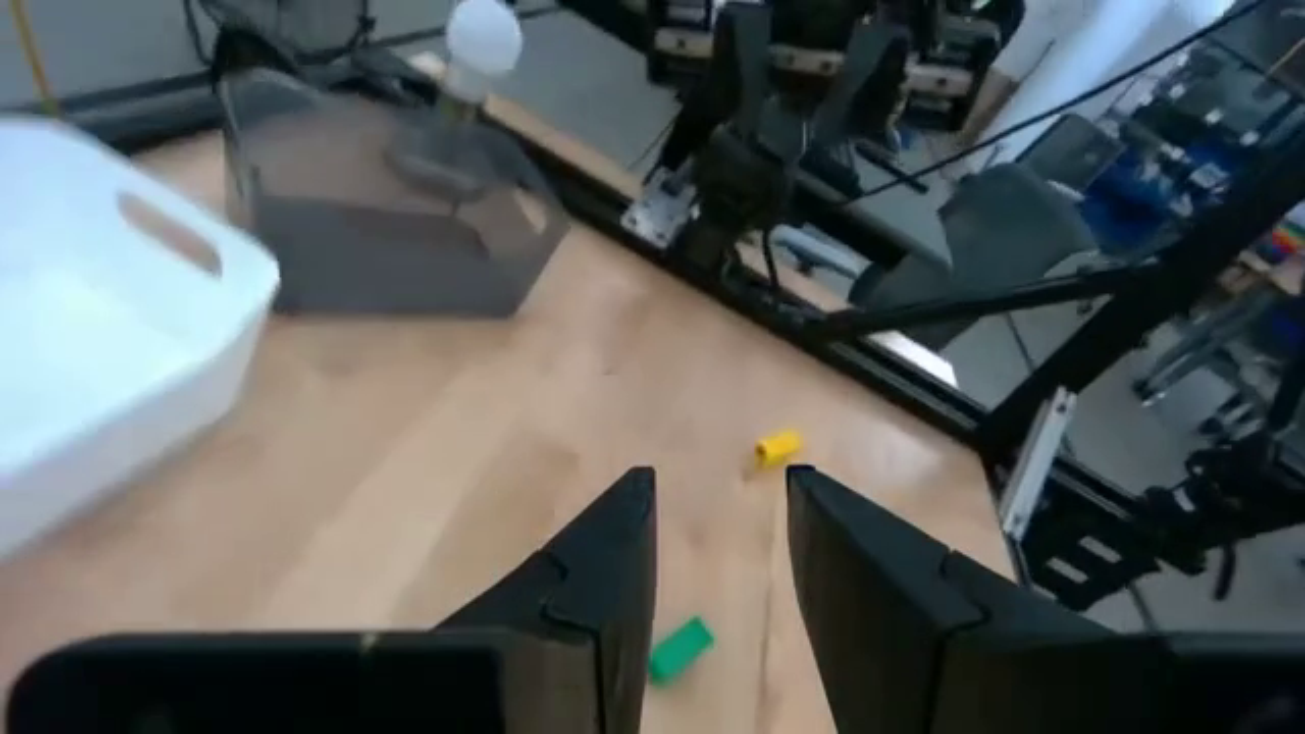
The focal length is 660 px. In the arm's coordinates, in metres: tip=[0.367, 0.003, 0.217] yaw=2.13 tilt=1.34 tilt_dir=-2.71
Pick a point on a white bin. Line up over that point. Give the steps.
White bin: at (129, 327)
Where the gripper would land: below the picture
Error right in the picture: about -0.203 m
Error up in the picture: about 0.204 m
Picture right, in the arm's axes = (cos(yaw), sin(yaw)) = (cos(2.13), sin(2.13)) = (-0.531, 0.848)
Picture up, in the arm's axes = (-sin(yaw), cos(yaw)) = (-0.848, -0.531)
Move = error right * picture right + error up * picture up = -0.203 * (-0.531, 0.848) + 0.204 * (-0.848, -0.531) = (-0.065, -0.280) m
Target = tip + move = (0.367, 0.003) + (-0.065, -0.280) = (0.302, -0.277) m
Length of the move = sqrt((-0.065)^2 + (-0.280)^2) = 0.287 m
Lined up before moving (within 0.02 m)? 0.287 >= 0.02, so no
